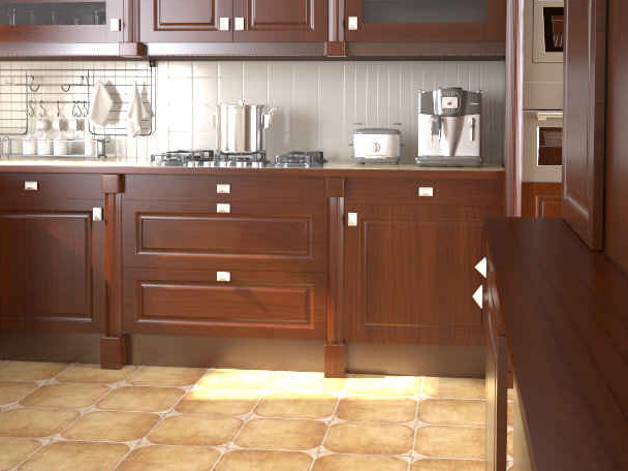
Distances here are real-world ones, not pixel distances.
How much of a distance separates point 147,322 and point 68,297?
0.34 metres

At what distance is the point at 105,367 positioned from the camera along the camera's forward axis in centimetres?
375

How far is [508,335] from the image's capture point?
1025mm

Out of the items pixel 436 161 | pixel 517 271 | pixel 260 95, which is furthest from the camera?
pixel 260 95

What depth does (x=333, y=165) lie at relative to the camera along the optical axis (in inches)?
145

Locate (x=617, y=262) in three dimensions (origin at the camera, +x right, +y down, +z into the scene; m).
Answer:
(0.49, 0.04, 1.47)

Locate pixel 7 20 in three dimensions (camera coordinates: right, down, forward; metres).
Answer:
(-1.28, -0.90, 3.80)

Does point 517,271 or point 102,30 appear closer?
point 517,271

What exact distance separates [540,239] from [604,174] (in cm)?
22

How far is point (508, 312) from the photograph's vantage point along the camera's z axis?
3.73 ft

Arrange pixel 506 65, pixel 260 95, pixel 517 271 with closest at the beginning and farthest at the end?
pixel 517 271 < pixel 506 65 < pixel 260 95

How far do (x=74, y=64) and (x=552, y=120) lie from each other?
2.22 meters

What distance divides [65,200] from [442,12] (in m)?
1.69

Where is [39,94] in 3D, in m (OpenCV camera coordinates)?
(-1.28, -0.66, 4.30)

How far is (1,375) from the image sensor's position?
3.69 metres

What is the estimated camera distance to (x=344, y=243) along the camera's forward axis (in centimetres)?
358

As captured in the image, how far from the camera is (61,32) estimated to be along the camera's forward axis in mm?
3761

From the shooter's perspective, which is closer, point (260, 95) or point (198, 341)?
point (198, 341)

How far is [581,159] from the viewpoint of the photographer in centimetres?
173

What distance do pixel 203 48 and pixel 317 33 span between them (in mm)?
475

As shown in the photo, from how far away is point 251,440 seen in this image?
297cm

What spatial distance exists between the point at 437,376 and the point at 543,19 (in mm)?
1436

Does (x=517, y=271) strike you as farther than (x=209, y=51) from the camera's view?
No
